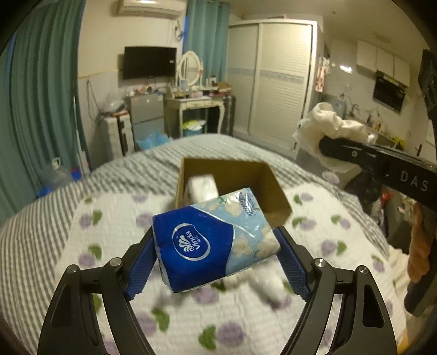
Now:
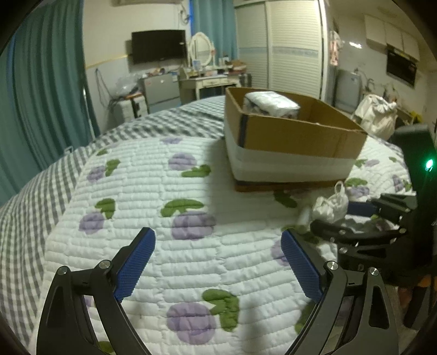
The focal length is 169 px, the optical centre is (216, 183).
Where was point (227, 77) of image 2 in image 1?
[212, 99]
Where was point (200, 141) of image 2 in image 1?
[161, 200]
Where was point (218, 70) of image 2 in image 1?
[203, 91]
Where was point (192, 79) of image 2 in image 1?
[177, 99]
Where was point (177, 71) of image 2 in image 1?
[164, 89]
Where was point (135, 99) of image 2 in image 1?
[121, 117]
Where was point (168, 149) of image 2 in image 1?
[136, 207]
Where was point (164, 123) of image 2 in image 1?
[137, 174]
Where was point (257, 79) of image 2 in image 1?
[241, 102]
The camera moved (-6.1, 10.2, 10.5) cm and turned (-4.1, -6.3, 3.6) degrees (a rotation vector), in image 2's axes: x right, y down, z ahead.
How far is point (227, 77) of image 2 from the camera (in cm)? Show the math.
Same point in image 1: (212, 99)
Lens distortion: too large to triangulate
Depth by eye ≈ 189.0 cm
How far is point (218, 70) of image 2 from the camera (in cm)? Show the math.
Same point in image 1: (203, 91)
Lens distortion: too large to triangulate
Depth by eye ≈ 189.7 cm
